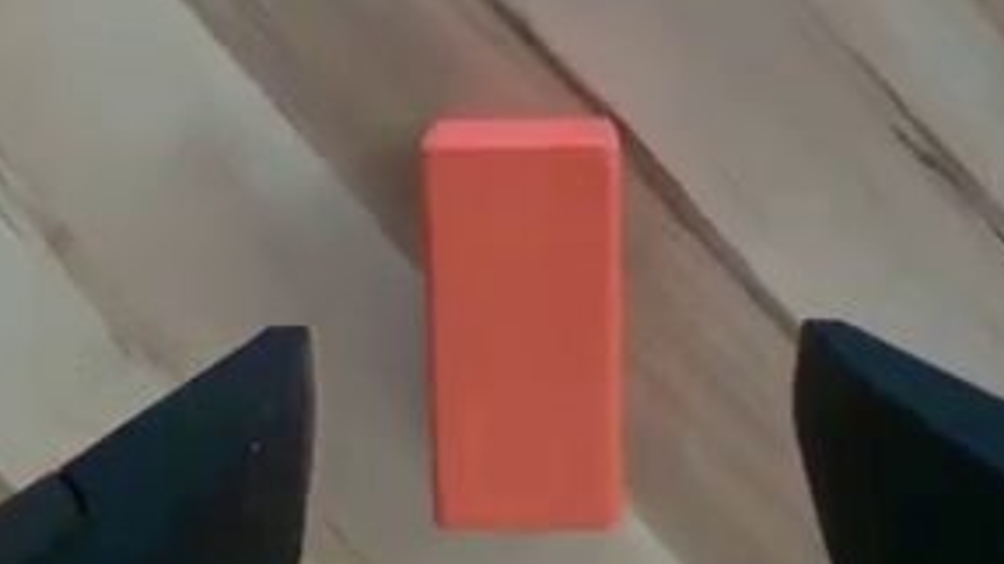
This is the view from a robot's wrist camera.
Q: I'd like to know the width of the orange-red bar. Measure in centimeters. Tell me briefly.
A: My estimate is 2.9 cm.
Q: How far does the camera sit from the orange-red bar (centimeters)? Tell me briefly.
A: Roughly 17.0 cm from the viewpoint.
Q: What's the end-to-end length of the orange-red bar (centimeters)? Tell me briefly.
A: 6.4 cm, roughly.
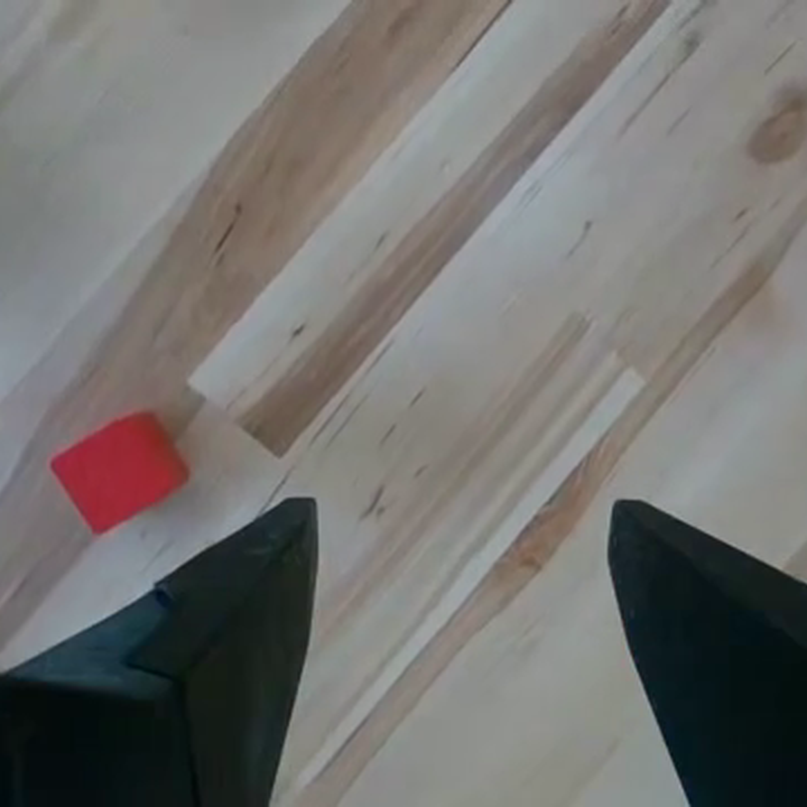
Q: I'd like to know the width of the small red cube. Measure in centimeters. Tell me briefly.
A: My estimate is 3.6 cm.
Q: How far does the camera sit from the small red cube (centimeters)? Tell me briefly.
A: Roughly 22.9 cm from the viewpoint.
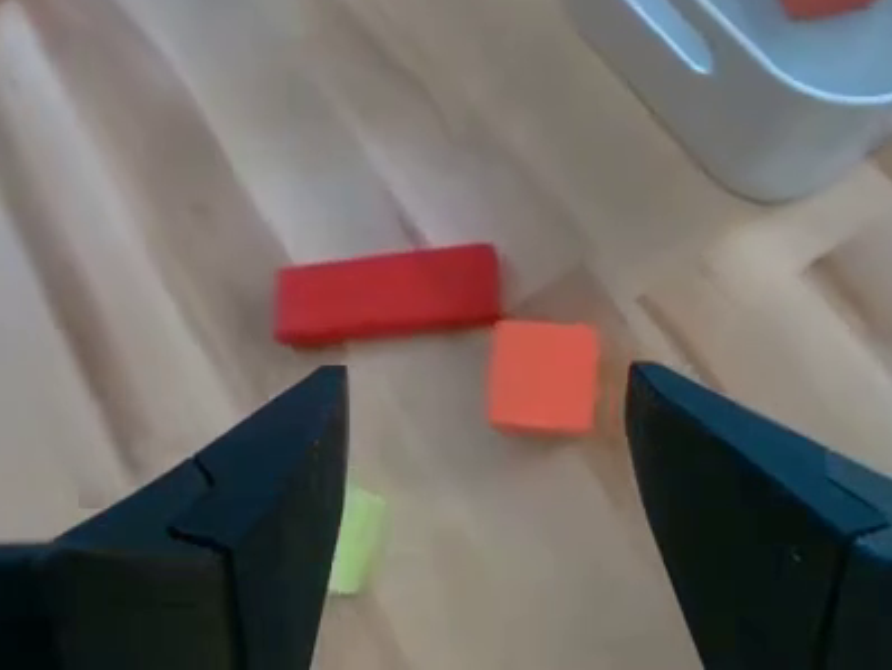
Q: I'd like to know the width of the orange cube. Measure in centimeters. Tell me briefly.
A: My estimate is 3.1 cm.
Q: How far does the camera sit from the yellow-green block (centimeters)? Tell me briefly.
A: Roughly 22.5 cm from the viewpoint.
